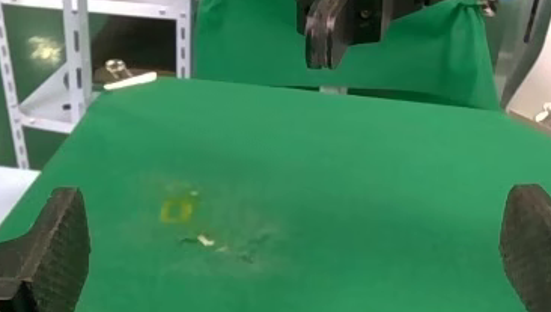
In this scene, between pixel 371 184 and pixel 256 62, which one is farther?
pixel 256 62

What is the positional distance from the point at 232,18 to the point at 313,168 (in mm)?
660

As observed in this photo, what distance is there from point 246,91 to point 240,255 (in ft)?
1.034

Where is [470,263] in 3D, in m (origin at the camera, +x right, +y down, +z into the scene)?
(0.173, 0.096, 0.592)

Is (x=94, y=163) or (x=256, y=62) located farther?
(x=256, y=62)

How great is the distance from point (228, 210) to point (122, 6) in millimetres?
824

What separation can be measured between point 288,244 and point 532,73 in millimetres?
1278

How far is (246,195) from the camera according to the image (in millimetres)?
653

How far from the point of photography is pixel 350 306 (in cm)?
53.5

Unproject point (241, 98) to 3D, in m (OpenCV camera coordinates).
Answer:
(-0.043, -0.071, 0.819)

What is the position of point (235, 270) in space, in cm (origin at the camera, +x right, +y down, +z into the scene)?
(-3.5, 9.8, 56.0)

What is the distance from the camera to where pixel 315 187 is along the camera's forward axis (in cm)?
67.2

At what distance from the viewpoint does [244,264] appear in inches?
22.37

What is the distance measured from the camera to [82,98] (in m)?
0.781

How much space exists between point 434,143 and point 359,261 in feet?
0.776

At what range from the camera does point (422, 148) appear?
0.753 meters

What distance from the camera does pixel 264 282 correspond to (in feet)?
1.809

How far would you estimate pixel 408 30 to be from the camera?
1.295m

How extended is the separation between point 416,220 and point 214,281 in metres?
0.213

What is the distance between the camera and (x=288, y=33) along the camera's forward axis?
4.290 ft
